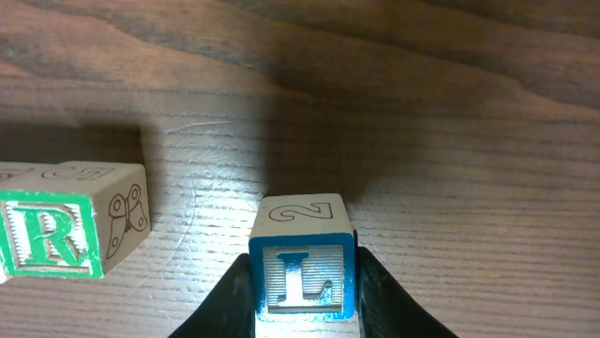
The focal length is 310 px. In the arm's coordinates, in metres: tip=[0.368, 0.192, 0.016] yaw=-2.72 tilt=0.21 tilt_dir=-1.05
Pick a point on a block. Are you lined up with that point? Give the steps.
Block: at (301, 244)
Where the gripper would land: (296, 279)
Gap right in the picture: about 0.002 m
Gap up in the picture: about 0.014 m
Picture right, in the arm's axes = (cos(yaw), sin(yaw)) = (cos(-2.72), sin(-2.72)) = (-0.912, -0.409)
Picture up, in the arm's axes = (-sin(yaw), cos(yaw)) = (0.409, -0.912)
Move = gap right * picture right + gap up * picture up = 0.002 * (-0.912, -0.409) + 0.014 * (0.409, -0.912) = (0.004, -0.014) m
Target = tip + move = (0.368, 0.192) + (0.004, -0.014) = (0.372, 0.178) m
Distance to move = sqrt(0.004^2 + (-0.014)^2) = 0.015 m
Lined up (within 0.02 m)? 0.015 < 0.02, so yes
